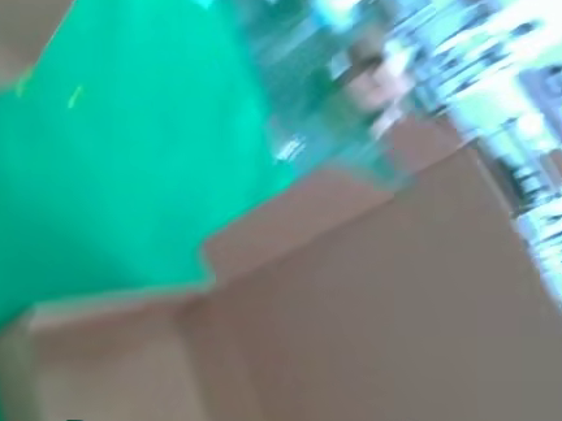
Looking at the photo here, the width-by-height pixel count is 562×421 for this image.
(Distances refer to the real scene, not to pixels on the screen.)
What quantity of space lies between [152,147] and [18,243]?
0.19 metres

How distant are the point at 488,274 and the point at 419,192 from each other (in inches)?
2.54

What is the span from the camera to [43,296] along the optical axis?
0.35 meters

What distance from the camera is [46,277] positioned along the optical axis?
1.169 ft

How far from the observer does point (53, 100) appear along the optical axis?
44.1cm

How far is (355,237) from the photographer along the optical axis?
0.36m

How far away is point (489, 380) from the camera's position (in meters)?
0.31

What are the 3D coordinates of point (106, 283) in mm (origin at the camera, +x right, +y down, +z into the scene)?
(-140, 59, 394)

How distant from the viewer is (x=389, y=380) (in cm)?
34.1

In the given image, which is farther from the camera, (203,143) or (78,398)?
(203,143)

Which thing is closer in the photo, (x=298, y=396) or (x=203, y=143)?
(x=298, y=396)

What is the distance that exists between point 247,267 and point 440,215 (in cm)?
14.9

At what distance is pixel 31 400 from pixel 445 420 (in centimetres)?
24.8

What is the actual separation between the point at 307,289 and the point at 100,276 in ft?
0.54

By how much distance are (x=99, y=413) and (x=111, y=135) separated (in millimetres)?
258

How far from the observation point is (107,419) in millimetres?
336

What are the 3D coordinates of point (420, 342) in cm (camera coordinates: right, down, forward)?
(8.9, 8.5, 33.1)

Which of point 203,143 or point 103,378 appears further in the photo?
point 203,143

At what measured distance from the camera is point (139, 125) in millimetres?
515

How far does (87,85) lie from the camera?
483mm

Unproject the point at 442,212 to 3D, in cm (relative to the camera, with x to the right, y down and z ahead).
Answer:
(10.0, 0.2, 32.9)
